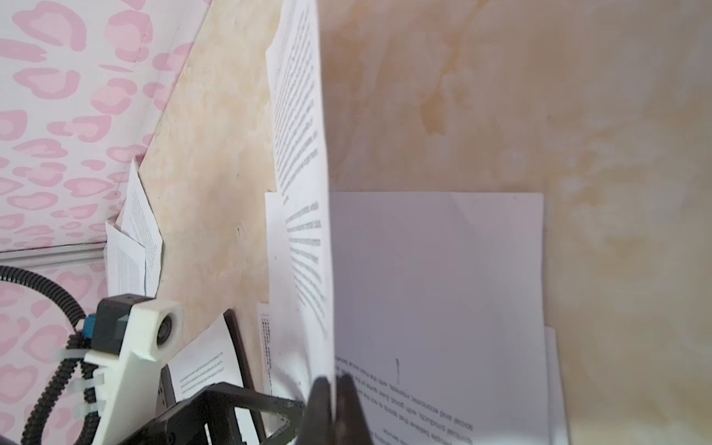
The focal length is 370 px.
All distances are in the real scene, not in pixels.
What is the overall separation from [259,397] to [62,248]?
80.0 centimetres

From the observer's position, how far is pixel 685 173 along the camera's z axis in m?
0.124

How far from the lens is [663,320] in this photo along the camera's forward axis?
0.133 meters

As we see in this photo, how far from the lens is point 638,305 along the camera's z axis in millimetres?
137

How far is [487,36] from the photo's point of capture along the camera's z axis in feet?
0.530

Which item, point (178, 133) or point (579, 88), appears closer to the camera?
point (579, 88)

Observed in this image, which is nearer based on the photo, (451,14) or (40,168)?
(451,14)

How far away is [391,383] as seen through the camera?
221 millimetres

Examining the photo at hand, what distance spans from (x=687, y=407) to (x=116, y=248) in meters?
0.817

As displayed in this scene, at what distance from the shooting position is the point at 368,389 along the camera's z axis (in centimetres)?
23.4

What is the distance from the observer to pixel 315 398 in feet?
0.285

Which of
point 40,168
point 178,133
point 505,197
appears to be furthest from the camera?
point 40,168

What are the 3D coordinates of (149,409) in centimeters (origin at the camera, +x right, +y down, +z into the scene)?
(-13.8, 11.5, 24.8)

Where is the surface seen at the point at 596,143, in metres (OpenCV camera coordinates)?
(0.087, -0.028, 0.139)

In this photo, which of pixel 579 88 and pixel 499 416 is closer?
pixel 579 88

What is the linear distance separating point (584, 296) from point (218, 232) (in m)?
0.318

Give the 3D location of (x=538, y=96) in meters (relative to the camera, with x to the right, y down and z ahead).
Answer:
(0.073, -0.048, 0.150)

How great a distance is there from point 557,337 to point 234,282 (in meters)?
0.278

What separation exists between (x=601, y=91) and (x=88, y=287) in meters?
1.030

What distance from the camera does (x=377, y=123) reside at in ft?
0.690

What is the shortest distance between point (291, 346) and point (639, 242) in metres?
0.227

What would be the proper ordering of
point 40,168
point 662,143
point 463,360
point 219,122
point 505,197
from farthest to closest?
1. point 40,168
2. point 219,122
3. point 463,360
4. point 505,197
5. point 662,143

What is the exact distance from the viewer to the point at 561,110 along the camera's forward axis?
14.5cm
